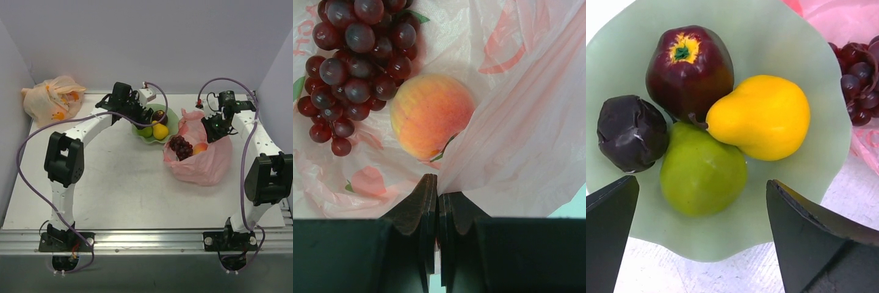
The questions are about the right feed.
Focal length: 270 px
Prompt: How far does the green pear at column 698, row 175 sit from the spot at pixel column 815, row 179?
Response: 9.5 cm

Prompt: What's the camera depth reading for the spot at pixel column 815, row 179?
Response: 21.9 cm

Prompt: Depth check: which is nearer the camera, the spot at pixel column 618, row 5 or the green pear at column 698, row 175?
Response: The green pear at column 698, row 175

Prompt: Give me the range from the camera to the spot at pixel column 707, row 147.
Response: 20.4 cm

